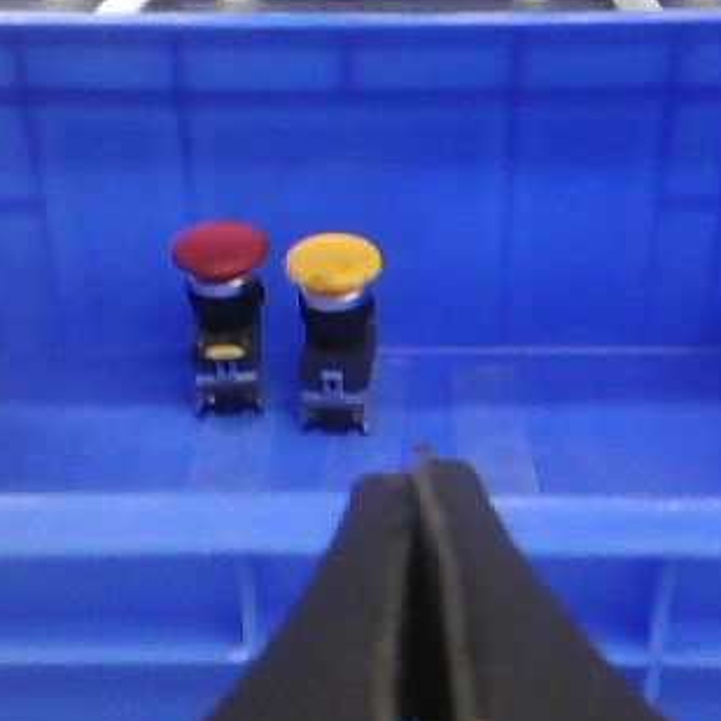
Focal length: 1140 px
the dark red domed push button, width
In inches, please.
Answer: 1.5
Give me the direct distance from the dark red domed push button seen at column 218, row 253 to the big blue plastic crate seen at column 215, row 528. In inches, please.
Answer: 10.5
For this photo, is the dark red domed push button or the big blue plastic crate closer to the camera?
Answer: big blue plastic crate
